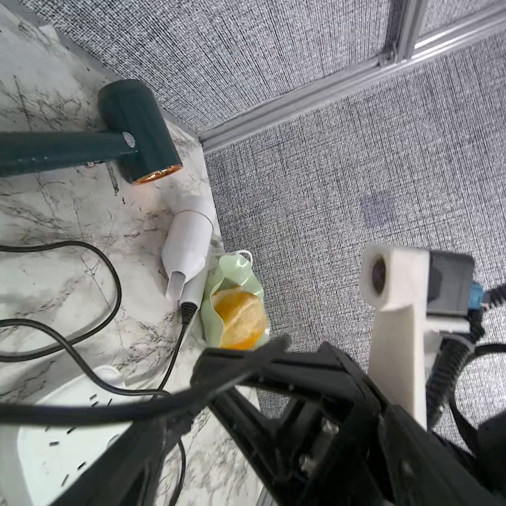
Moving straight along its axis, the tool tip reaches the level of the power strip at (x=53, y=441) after 2.7in.
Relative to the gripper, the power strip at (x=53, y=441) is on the left.
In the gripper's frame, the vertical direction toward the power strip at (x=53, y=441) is down.
